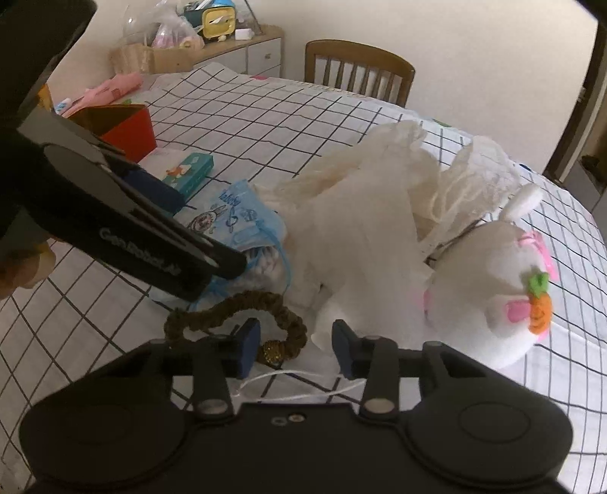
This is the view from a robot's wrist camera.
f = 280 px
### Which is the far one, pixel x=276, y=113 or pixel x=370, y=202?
pixel x=276, y=113

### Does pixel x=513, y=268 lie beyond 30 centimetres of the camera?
no

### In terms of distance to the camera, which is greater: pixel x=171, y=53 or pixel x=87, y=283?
pixel x=171, y=53

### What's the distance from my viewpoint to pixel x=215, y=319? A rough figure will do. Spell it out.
sixteen centimetres

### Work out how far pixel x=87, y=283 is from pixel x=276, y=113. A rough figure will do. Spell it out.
thirty-five centimetres

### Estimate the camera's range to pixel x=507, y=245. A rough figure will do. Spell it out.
thirteen centimetres

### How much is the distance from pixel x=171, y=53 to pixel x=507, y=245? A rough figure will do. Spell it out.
eighty-two centimetres

